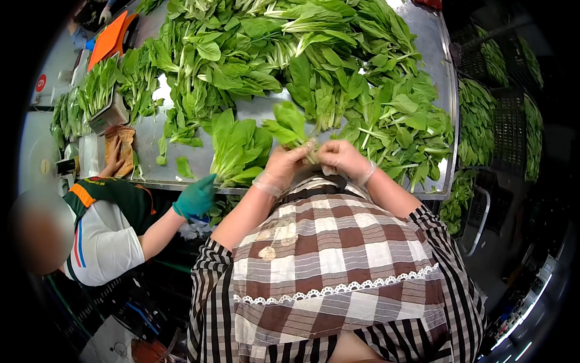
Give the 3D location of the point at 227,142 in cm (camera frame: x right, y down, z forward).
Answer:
(-19.5, -11.0, 45.8)

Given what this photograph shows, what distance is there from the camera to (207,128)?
462mm

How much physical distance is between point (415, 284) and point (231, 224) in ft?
1.050

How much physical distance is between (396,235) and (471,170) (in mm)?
942

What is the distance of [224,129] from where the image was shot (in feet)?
1.522

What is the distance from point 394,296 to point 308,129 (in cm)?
44.6

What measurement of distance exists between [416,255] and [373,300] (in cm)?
8.0

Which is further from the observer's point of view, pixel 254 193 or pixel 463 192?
pixel 463 192

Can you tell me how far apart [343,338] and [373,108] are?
493 mm

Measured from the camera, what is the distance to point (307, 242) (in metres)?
0.223

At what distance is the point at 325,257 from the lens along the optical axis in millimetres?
203

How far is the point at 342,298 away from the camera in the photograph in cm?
16.1

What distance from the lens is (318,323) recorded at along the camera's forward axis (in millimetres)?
141

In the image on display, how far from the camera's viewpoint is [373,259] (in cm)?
19.6

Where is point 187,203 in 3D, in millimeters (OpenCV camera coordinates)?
(-290, 49, 409)

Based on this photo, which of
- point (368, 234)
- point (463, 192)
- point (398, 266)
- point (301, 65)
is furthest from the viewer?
point (463, 192)

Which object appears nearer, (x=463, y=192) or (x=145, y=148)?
(x=145, y=148)

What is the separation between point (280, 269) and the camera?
0.643 feet

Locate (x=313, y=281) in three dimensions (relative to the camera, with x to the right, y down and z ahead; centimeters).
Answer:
(1.4, 10.7, 18.2)

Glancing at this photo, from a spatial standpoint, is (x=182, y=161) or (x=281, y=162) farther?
(x=182, y=161)

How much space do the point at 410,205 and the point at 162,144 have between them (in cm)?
72.7

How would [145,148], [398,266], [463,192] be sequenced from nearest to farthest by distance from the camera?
[398,266], [145,148], [463,192]

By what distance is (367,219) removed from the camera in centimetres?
24.5
